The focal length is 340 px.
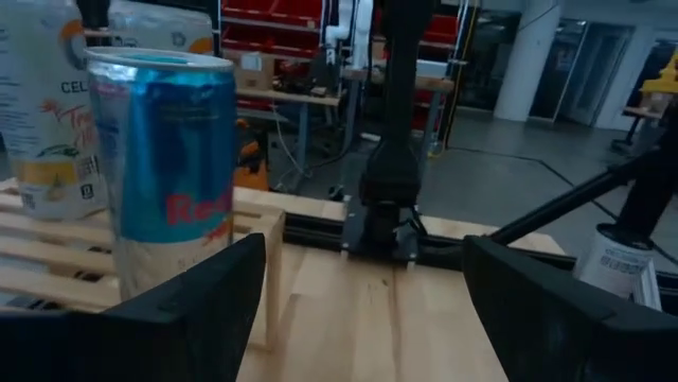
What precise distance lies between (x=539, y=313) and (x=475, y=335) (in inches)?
16.07

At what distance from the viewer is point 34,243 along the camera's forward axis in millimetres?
228

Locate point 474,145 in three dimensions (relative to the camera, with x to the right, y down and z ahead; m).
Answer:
(1.871, -0.685, 4.828)

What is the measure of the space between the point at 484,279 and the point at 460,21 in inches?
167.17

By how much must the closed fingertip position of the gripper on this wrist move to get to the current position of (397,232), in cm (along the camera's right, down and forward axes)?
(8.5, 4.6, 47.1)

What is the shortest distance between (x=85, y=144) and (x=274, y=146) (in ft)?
10.990

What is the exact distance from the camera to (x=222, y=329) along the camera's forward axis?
0.073 metres

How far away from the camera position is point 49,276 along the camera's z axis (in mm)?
196

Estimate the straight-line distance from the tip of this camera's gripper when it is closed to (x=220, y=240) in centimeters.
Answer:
7.6

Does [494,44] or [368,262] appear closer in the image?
[368,262]

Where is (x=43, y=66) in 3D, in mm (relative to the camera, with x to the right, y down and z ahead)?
(-189, -82, 216)

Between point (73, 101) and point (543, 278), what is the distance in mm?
291

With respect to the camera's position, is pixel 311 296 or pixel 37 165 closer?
pixel 37 165

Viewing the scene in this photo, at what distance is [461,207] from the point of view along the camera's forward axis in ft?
9.630

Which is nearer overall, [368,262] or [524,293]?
[524,293]

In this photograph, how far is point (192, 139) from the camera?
0.408ft

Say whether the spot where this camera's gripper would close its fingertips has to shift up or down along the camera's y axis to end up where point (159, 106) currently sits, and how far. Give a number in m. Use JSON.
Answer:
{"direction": "up", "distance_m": 0.049}

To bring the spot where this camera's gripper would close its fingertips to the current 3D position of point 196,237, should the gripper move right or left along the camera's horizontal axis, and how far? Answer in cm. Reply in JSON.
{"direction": "left", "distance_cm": 6.9}

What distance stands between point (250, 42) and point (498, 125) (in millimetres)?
4285

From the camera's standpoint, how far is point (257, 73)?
8.066 feet

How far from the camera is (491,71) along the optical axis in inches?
225.81

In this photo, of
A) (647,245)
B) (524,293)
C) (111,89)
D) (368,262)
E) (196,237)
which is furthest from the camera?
(368,262)

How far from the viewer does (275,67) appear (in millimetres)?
2884

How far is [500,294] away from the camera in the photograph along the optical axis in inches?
3.42

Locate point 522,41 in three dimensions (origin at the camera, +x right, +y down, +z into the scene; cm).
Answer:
(290.2, -243.7, 543.8)

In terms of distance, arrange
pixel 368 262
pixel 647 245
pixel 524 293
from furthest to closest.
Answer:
pixel 368 262 → pixel 647 245 → pixel 524 293

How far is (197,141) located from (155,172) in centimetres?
1.8
